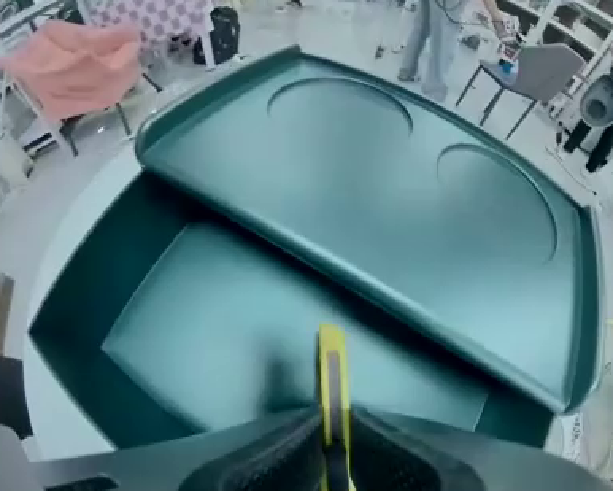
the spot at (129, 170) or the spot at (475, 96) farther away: The spot at (475, 96).
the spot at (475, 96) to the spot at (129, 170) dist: 11 ft.
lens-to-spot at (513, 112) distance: 7 ft.
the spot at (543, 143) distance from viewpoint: 6 ft.
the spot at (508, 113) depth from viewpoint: 7 ft.
